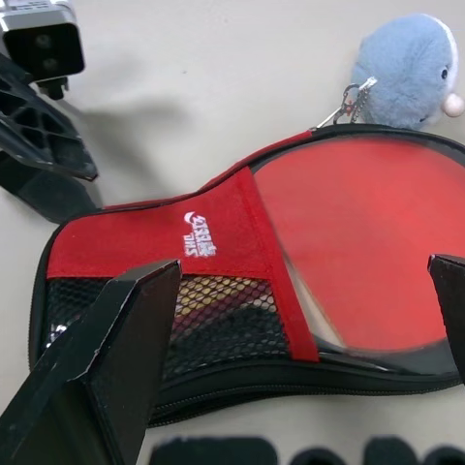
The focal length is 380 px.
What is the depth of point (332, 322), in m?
0.172
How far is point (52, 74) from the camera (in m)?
0.203
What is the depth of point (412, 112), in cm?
24.5
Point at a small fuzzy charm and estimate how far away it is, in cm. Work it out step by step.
Pixel: (411, 53)
Opposite edges: (391, 21), (423, 125)
Apparent size = sqrt((423 - 391)^2 + (125 - 21)^2) = 109 px
Real size: about 6.8 cm
Depth = focal length * real size / apparent size = 380 * 6.8 / 109 = 23.7 cm
